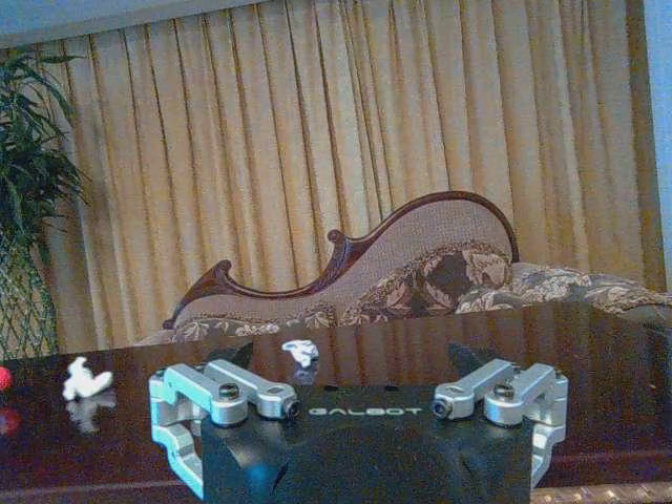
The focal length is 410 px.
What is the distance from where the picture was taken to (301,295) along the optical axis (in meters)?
1.95

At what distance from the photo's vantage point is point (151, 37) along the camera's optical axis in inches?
97.52

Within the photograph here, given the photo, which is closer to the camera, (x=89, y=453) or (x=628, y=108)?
(x=89, y=453)

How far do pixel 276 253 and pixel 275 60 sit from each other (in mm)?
1146

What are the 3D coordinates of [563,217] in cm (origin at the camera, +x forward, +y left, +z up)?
(236.3, -134.1, 21.1)

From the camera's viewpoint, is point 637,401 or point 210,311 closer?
point 637,401

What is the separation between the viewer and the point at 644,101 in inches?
88.19

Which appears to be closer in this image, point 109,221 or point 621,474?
point 621,474

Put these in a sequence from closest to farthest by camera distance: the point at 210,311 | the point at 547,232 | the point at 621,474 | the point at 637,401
the point at 621,474, the point at 637,401, the point at 210,311, the point at 547,232

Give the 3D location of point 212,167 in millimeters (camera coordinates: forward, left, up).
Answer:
(2491, 724, 528)

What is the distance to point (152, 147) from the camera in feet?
8.27

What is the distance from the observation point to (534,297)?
126.9 centimetres

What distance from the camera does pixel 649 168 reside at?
2265 mm

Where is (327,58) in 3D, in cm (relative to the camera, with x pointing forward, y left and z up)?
(236.8, 2.7, 113.7)

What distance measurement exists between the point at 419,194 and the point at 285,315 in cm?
111.6

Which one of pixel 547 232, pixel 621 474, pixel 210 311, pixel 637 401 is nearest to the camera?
pixel 621 474

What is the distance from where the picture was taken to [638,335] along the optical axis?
0.53 metres

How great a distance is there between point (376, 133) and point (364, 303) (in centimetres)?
116.8

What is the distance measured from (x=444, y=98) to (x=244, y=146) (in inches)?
47.61

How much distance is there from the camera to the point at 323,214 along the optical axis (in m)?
2.43

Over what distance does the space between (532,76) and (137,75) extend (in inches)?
92.29

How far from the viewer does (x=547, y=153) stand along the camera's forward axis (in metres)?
2.34

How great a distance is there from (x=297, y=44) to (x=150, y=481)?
2.50 meters
